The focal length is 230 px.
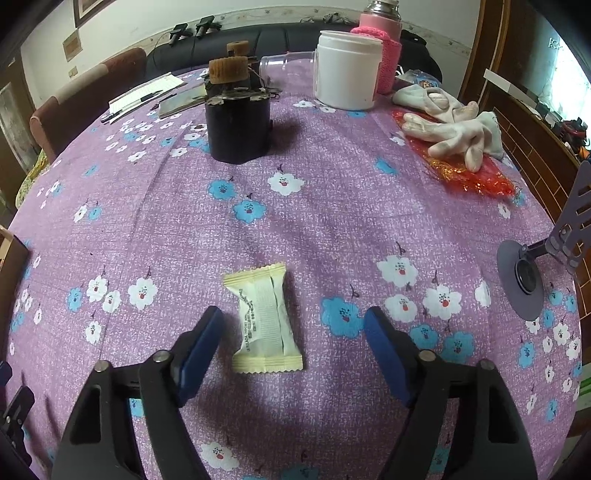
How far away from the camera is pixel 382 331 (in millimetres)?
89

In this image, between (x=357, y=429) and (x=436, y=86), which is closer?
(x=357, y=429)

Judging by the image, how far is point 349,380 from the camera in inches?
3.96

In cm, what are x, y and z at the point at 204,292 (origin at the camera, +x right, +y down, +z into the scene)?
(-5.4, 2.6, 12.7)

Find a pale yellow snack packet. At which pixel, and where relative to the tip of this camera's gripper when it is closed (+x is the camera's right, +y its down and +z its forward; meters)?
[264,318], offset (-0.015, -0.004, -0.026)

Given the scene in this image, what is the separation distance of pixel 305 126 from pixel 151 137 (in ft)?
0.665

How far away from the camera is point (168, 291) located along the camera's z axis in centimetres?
12.6

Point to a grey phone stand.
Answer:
(525,281)

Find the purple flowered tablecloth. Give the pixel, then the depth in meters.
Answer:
(332, 222), 0.152 meters

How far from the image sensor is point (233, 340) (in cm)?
11.2

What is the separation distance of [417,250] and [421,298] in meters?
0.033

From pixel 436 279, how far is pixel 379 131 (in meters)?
0.184

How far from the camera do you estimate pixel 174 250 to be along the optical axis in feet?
0.461

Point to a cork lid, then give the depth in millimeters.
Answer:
(228,71), 135 millimeters

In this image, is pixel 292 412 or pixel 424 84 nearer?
pixel 292 412

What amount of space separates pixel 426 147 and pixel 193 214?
0.238 m

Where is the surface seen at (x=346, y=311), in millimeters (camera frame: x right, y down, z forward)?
(29, 35, 121)

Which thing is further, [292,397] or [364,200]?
[364,200]

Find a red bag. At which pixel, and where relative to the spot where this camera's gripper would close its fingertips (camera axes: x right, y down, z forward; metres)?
(465, 174), offset (0.160, -0.106, 0.030)

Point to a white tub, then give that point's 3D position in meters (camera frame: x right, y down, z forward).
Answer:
[347, 70], at (0.063, -0.210, 0.202)

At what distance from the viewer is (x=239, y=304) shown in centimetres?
12.3

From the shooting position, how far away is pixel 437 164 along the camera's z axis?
16.6 centimetres

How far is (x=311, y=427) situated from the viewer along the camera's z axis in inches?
3.45
